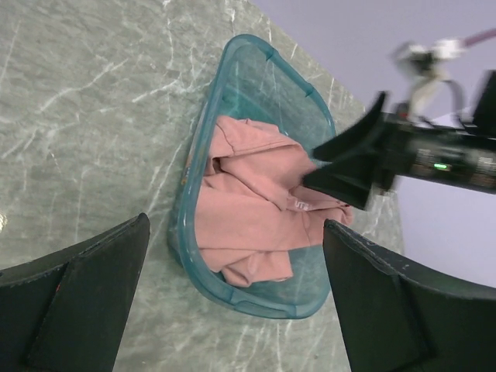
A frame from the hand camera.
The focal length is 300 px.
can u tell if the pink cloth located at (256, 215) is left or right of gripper Right, I think.
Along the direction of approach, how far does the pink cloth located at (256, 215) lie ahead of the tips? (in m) 0.137m.
